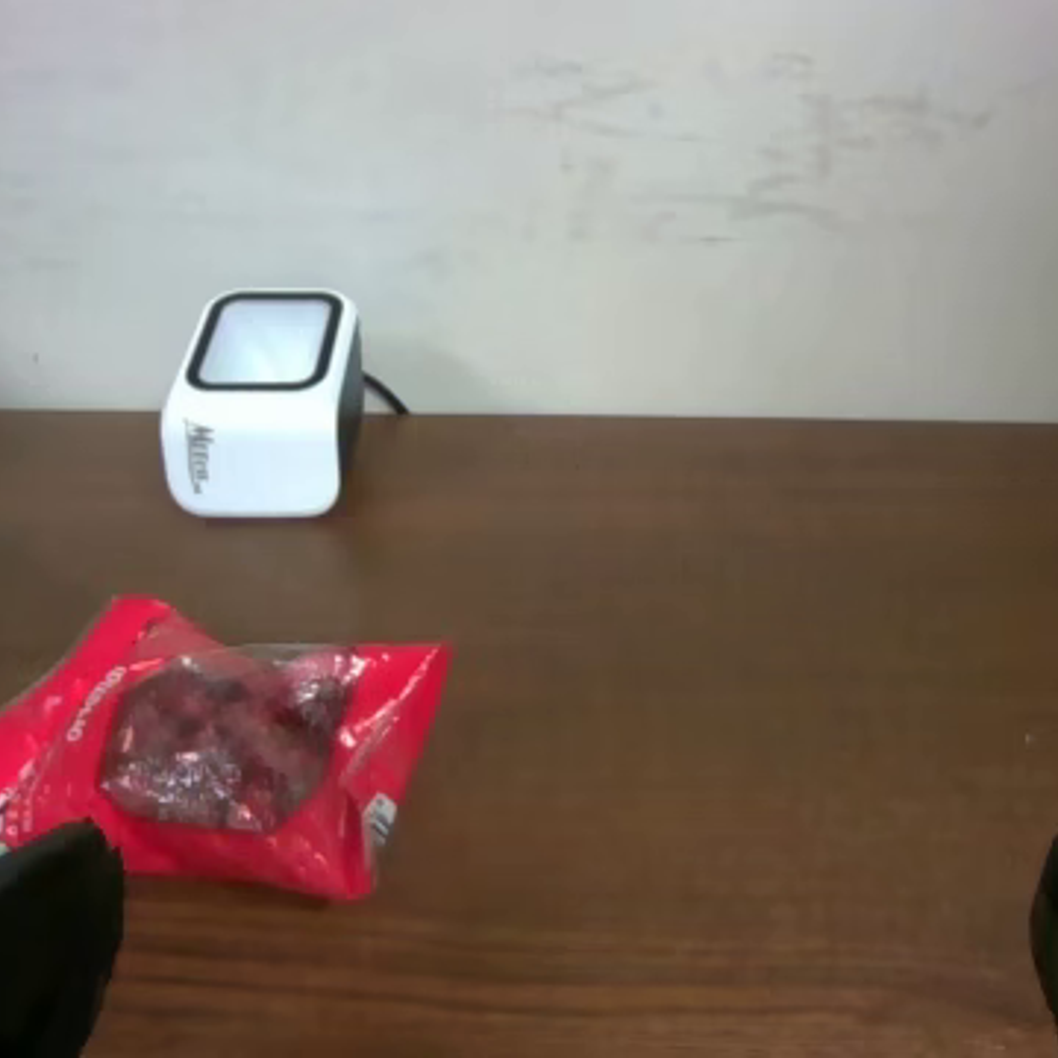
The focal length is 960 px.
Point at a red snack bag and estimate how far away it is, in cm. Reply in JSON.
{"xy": [233, 753], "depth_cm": 28.9}
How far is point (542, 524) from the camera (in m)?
0.502
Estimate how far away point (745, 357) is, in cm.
60.5
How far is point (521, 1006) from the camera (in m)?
0.263
